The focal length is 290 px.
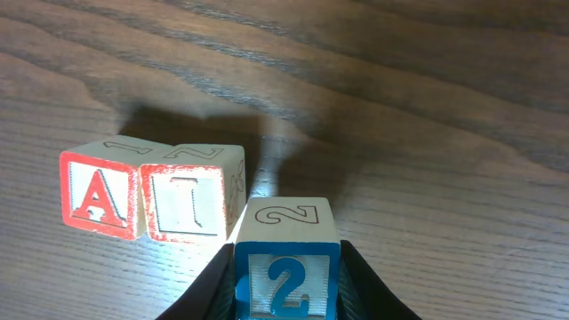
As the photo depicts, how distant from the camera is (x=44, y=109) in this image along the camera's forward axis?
5.08 inches

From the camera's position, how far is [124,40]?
117 millimetres

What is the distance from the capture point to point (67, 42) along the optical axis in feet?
0.392

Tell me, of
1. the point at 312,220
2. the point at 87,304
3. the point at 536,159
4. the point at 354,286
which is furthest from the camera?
the point at 87,304

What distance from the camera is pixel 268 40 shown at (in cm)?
11.1

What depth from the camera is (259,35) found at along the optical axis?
0.111 meters

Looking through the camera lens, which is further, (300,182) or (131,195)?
(300,182)

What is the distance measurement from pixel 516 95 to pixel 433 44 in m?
0.037

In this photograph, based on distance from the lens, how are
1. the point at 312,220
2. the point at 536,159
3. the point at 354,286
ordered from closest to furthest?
the point at 354,286 < the point at 312,220 < the point at 536,159

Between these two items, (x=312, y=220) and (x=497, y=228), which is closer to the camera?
(x=312, y=220)

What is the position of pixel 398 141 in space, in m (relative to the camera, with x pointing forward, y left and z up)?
(0.116, -0.047, 0.007)

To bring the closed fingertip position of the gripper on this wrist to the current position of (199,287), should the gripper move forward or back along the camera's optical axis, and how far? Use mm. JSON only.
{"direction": "back", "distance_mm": 27}

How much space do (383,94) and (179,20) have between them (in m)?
0.085

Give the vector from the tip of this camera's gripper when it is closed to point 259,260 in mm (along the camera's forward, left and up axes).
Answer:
(-15, 6, 6)

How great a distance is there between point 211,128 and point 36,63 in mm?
81

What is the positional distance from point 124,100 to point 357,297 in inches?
4.65

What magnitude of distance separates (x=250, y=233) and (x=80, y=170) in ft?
0.219

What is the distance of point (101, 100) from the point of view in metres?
0.125

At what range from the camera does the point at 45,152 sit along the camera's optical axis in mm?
135

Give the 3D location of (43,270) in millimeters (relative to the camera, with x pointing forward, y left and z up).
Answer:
(155, 130, -61)

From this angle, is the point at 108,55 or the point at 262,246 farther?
the point at 108,55

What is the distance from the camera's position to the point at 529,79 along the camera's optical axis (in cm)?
10.4

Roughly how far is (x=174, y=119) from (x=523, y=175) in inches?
5.68

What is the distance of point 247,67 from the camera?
0.114 m

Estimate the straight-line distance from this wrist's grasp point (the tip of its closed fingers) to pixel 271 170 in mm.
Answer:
43

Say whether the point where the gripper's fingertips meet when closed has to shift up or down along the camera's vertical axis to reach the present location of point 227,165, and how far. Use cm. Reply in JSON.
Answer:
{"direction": "up", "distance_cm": 3.2}

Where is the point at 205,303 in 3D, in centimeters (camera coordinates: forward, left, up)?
(6.2, 1.6, -3.1)
